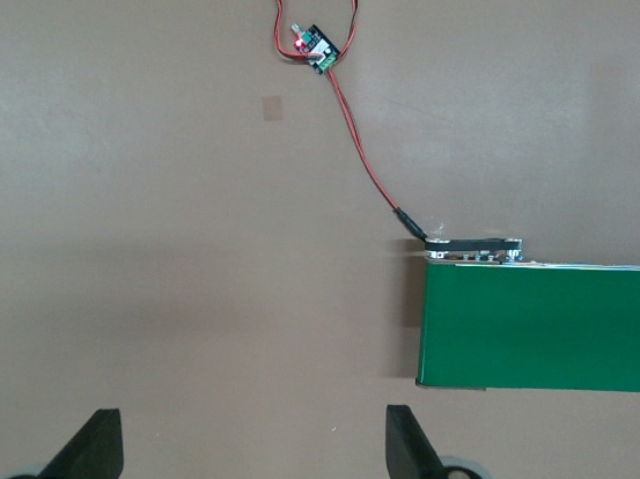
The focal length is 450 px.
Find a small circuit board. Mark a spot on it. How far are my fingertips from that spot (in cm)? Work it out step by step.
Where the fingertips would meet: pixel (256, 417), depth ≈ 16.4 cm
Small circuit board: pixel (313, 43), depth ≈ 53.6 cm
Ahead = object depth − fingertip depth = 53.6 − 16.4 = 37.2 cm
Right of the fingertips ≈ 4.4 cm
Down from the fingertips ≈ -30.8 cm
Distance = √(ahead² + right² + down²) = √(37.2² + 4.4² + (-30.8)²) = 48.5 cm
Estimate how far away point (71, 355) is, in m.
0.61
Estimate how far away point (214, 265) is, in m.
0.59
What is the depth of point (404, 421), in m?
0.13
